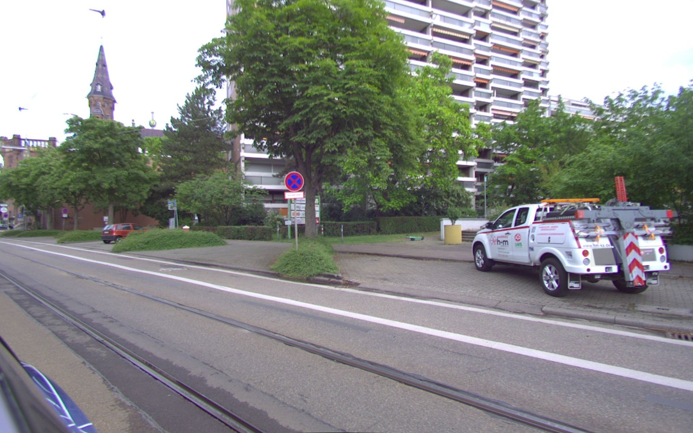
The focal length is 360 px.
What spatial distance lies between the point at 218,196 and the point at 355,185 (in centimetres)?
1047

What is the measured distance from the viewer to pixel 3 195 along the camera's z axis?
1765 inches

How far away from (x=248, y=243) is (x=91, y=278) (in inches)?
542

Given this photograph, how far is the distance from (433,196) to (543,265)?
20669mm

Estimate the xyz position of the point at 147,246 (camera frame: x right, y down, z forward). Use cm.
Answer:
(-1061, 168, 1973)

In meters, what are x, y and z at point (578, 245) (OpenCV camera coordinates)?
(4.09, 0.51, 6.19)

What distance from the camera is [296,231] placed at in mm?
23845

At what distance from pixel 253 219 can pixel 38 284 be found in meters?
23.0

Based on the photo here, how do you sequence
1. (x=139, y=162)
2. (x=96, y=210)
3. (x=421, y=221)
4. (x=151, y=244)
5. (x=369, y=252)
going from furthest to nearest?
(x=96, y=210), (x=139, y=162), (x=421, y=221), (x=151, y=244), (x=369, y=252)

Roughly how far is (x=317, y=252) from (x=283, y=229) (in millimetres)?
12959

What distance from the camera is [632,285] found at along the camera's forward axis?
709cm

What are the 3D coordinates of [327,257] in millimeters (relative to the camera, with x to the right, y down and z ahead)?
(-408, 1227, 10712)

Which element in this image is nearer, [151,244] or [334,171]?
[334,171]

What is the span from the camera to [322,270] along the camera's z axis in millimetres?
9906

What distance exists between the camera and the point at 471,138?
2409cm

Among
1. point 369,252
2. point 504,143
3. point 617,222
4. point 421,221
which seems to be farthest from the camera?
point 504,143

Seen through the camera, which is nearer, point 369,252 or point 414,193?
point 369,252

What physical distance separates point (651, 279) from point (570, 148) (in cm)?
2681

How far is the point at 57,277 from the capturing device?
1041 centimetres

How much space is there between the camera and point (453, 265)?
38.5 ft

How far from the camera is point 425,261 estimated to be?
504 inches

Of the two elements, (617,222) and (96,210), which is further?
(96,210)

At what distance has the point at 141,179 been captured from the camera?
3323cm
